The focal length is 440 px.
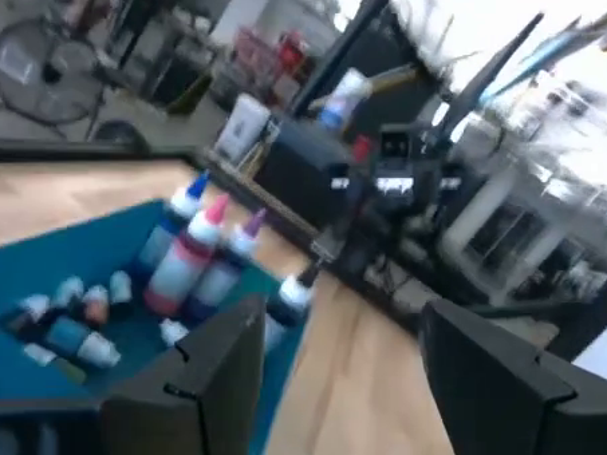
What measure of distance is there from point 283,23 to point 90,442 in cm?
395.5

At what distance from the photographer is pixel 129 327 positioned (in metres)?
0.319

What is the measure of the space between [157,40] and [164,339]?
3.547 meters

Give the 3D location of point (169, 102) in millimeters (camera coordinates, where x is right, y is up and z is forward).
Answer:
(-1066, 995, 3472)

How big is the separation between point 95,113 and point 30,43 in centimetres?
43.3

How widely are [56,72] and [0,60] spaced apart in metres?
0.256

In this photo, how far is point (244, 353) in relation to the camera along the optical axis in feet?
0.257

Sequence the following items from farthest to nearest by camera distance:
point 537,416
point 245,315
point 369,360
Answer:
point 369,360
point 245,315
point 537,416

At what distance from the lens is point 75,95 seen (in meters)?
2.358

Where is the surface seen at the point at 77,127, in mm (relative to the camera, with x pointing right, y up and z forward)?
(-1226, 540, 2355)

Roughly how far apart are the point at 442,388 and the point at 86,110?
2.703 meters

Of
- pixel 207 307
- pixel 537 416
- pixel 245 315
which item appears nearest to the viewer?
pixel 537 416

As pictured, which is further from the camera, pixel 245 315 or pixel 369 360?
pixel 369 360

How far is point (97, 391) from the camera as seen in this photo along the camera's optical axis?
10.06 inches

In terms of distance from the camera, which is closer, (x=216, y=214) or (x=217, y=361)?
(x=217, y=361)

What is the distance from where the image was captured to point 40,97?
7.271 ft

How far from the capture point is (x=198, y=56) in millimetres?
3456

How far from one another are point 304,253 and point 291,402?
39.5cm

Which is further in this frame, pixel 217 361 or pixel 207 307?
pixel 207 307

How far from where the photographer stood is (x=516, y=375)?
66 millimetres

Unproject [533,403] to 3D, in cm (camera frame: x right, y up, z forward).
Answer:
(3.3, -2.6, 6.2)

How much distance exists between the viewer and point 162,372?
0.210 feet

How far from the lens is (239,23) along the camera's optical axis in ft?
11.875
